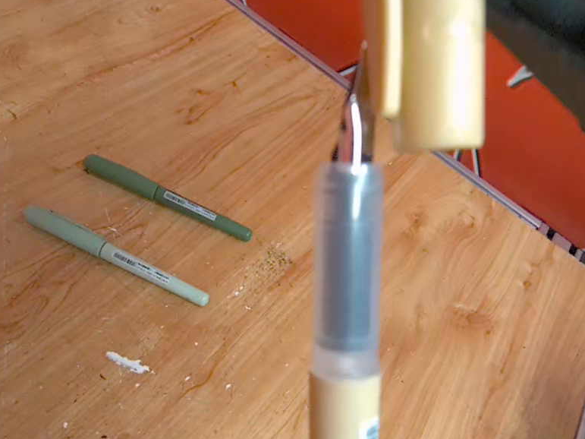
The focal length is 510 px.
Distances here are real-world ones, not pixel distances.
- measured distance point [278, 98] to point [29, 98]: 224 mm
- deeper object, point [29, 98] vs point [584, 8]: point [29, 98]
- distant one of point [584, 388], point [278, 98]: point [278, 98]
- point [584, 388] ↔ point [441, 113] distance: 439 mm
- point [149, 233] depth value: 404 mm
